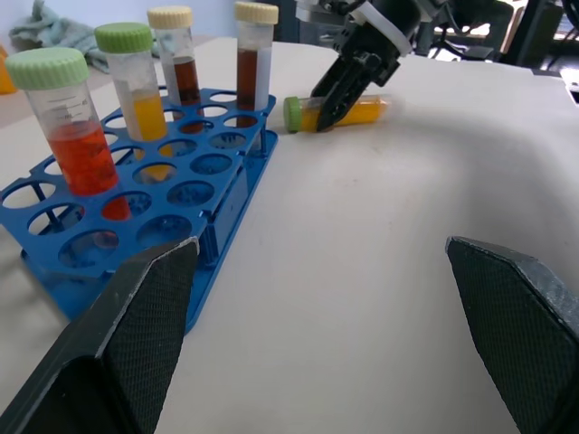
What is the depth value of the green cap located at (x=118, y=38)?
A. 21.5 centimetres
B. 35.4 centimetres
A
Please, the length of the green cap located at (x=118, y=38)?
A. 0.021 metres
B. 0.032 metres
B
